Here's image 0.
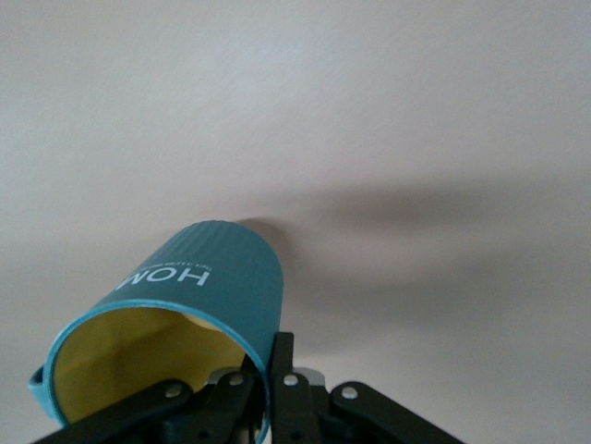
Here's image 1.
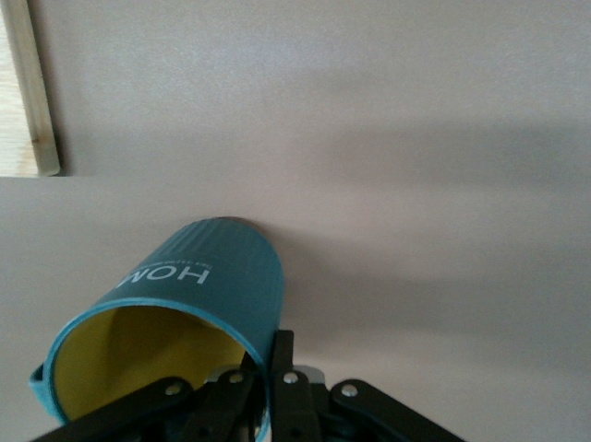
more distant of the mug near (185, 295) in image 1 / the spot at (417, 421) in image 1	mug near (185, 295) in image 1
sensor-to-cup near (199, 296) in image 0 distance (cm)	12.1
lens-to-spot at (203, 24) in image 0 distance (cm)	22.0
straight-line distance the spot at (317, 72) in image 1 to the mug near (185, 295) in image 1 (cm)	12.4
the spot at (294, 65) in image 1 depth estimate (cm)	17.7
